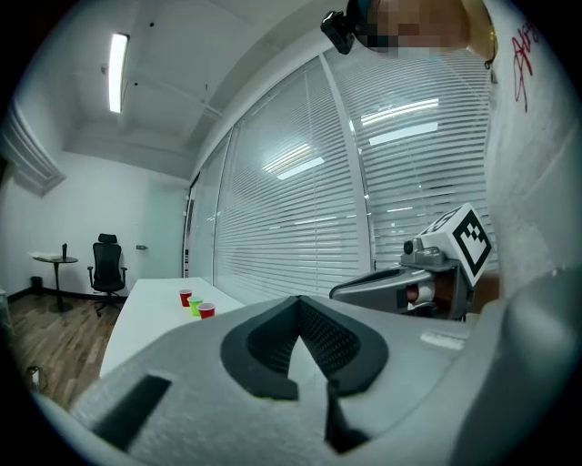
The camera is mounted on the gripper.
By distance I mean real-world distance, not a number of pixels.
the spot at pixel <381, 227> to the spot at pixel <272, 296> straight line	0.547 metres
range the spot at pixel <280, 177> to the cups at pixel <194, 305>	0.743 metres
